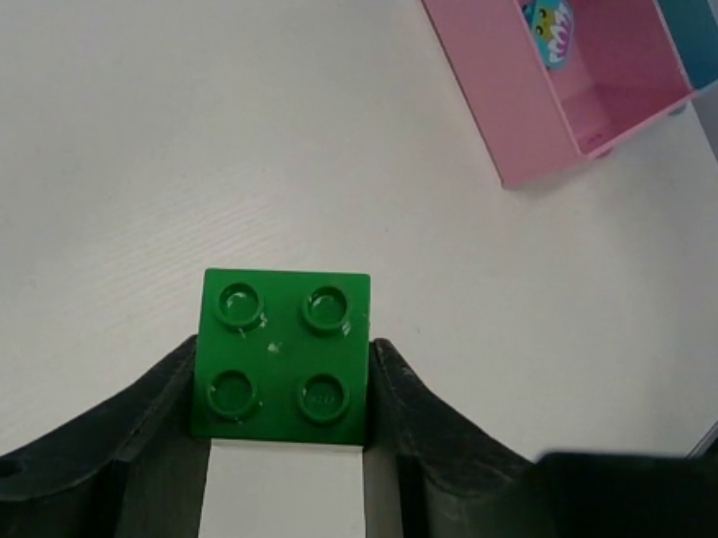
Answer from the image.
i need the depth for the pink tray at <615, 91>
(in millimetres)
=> 537 millimetres
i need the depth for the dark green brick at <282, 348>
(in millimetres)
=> 113 millimetres
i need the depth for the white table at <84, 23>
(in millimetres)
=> 330 millimetres
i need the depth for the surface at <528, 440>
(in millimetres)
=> 456 millimetres
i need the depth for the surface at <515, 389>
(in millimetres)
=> 456 millimetres
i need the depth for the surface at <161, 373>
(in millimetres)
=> 115 millimetres
